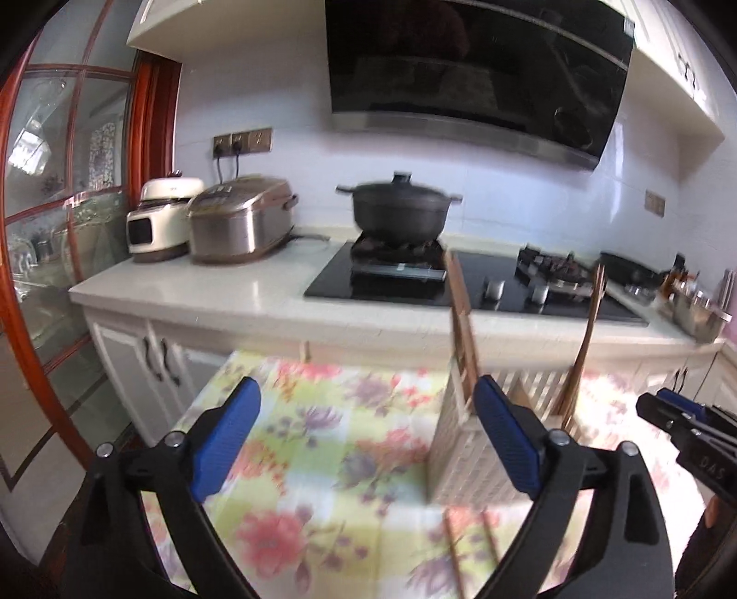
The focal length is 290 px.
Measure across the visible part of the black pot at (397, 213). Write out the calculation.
True span ≈ 22.6 cm
Edge pixels: (350, 187), (443, 228)
Span in pixels = √((443 - 350)² + (228 - 187)²) = 102 px
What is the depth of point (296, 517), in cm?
22.2
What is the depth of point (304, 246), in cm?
82.7
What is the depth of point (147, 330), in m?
0.50
